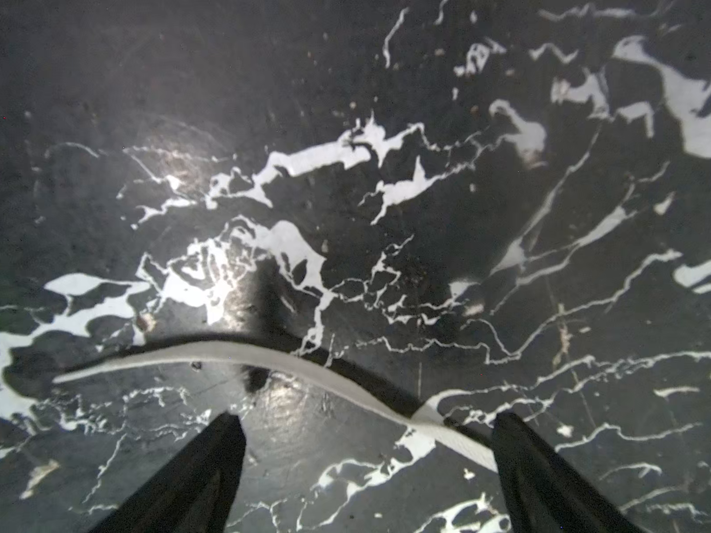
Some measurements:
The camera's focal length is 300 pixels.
**Question:** distance from the spot at pixel [226, 140] to the spot at pixel [190, 200]? Measure in millimetres.
**Answer:** 20

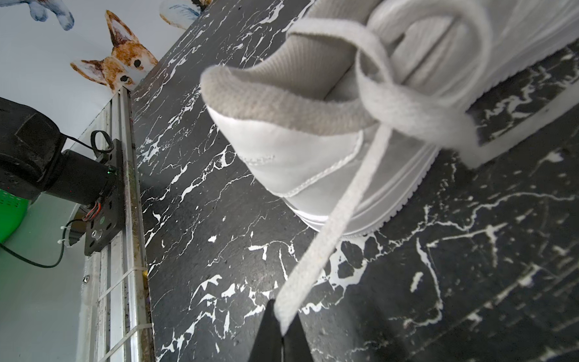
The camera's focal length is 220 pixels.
**Question:** distance from the spot at pixel [255, 15] to the spot at pixel [98, 358]? Measure in millimetres.
**Answer:** 444

